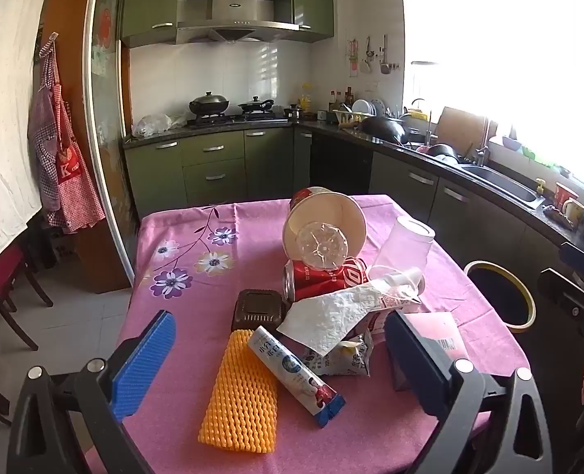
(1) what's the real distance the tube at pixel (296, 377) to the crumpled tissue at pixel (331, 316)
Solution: ~3.1 in.
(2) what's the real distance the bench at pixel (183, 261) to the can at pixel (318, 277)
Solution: ~10.1 in.
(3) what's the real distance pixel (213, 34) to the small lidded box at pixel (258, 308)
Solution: ~85.8 in.
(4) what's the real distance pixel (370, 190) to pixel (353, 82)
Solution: ~47.3 in.
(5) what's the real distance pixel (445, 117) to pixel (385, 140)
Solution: ~20.0 in.
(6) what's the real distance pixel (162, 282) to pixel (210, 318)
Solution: ~4.8 in.
